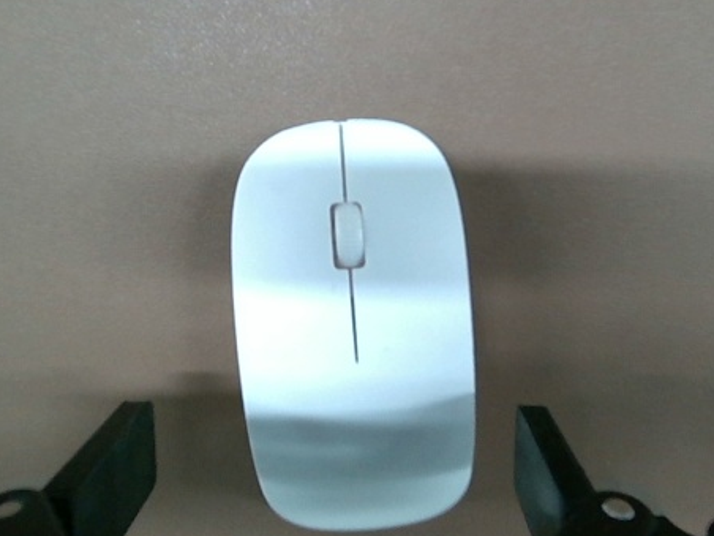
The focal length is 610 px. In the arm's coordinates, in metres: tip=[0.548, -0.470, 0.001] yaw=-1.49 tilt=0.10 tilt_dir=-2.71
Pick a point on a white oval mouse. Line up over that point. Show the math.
White oval mouse: at (354, 356)
Going straight down, the gripper lands at: (336, 418)
Offset right in the picture ≈ 0.005 m
Offset up in the picture ≈ 0.022 m
Picture right, in the arm's axes = (cos(yaw), sin(yaw)) = (cos(-1.49), sin(-1.49)) = (0.081, -0.997)
Picture up, in the arm's axes = (-sin(yaw), cos(yaw)) = (0.997, 0.081)
Move = offset right · picture right + offset up · picture up = 0.005 · (0.081, -0.997) + 0.022 · (0.997, 0.081) = (0.022, -0.003) m
Goal = tip + move = (0.548, -0.470) + (0.022, -0.003) = (0.570, -0.473) m
Distance to move = √(0.022² + (-0.003)²) = 0.022 m
Lined up before moving (within 0.02 m)? 0.022 ≥ 0.02, so no
